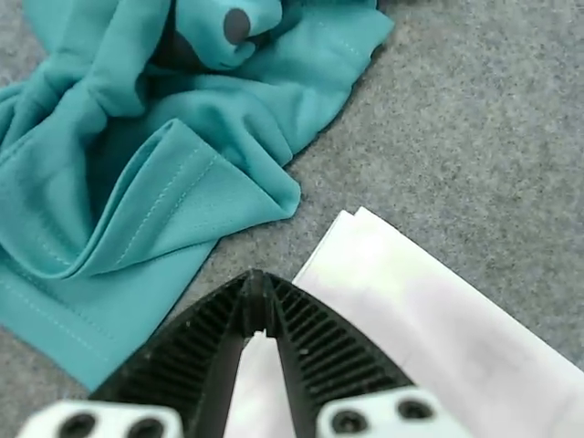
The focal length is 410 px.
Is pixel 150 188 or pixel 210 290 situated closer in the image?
pixel 150 188

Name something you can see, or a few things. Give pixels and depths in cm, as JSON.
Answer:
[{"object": "crumpled teal shirt", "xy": [137, 164], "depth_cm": 13.5}, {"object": "white shirt", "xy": [429, 319], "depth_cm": 16.0}]

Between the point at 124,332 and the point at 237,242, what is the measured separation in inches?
2.02

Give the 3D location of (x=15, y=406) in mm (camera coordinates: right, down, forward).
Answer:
(-93, 66, 143)

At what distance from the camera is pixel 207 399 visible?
0.273ft

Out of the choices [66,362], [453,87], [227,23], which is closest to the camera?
[227,23]

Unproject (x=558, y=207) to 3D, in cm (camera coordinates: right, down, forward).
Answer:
(11.4, -0.3, 17.1)

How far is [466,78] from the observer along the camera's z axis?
6.93 inches

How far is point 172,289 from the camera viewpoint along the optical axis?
0.151m

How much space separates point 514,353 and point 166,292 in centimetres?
13.4

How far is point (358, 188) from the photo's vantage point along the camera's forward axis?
16.5cm

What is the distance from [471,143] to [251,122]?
94mm

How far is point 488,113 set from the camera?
0.175 m

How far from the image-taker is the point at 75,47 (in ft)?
0.386

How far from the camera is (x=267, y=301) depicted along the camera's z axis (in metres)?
0.116

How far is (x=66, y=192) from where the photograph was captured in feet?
0.431
